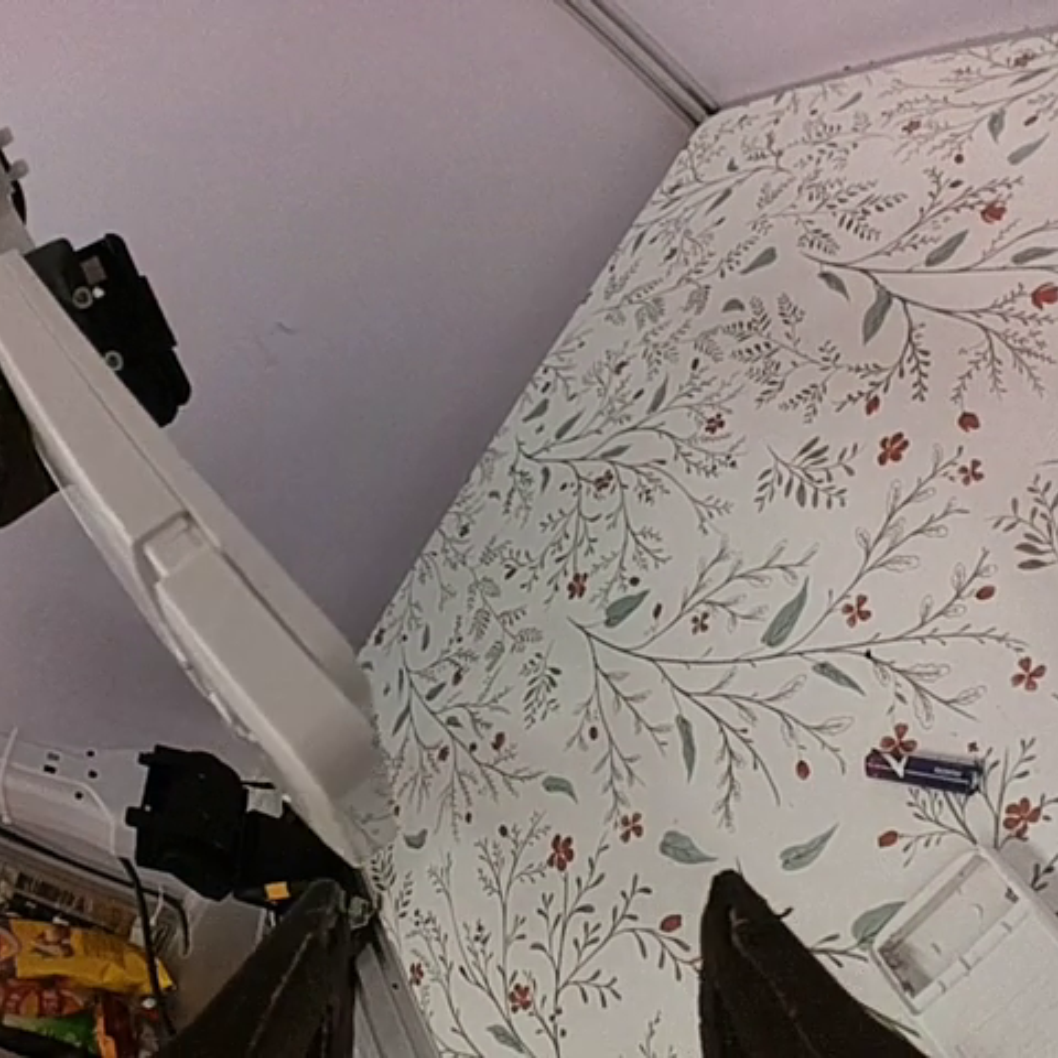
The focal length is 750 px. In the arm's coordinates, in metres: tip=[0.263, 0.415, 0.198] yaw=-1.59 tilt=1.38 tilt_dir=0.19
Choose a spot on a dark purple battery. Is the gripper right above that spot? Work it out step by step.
Dark purple battery: pixel (935, 772)
Going straight down, the gripper lands at: (951, 981)
Offset right in the image: about 0.014 m (measured parallel to the ground, though from here the point appears left of the landing spot)
Offset up in the image: about 0.071 m
Image right, in the arm's axes = (cos(yaw), sin(yaw)) = (cos(-1.59), sin(-1.59)) = (-0.019, -1.000)
Image up, in the arm's axes = (-sin(yaw), cos(yaw)) = (1.000, -0.019)
Move = offset right * image right + offset up * image up = 0.014 * (-0.019, -1.000) + 0.071 * (1.000, -0.019) = (0.071, -0.015) m
Target = tip + move = (0.263, 0.415) + (0.071, -0.015) = (0.334, 0.400) m
Length of the move = sqrt(0.071^2 + (-0.015)^2) = 0.073 m
Lined up (within 0.02 m)? 0.073 >= 0.02, so no
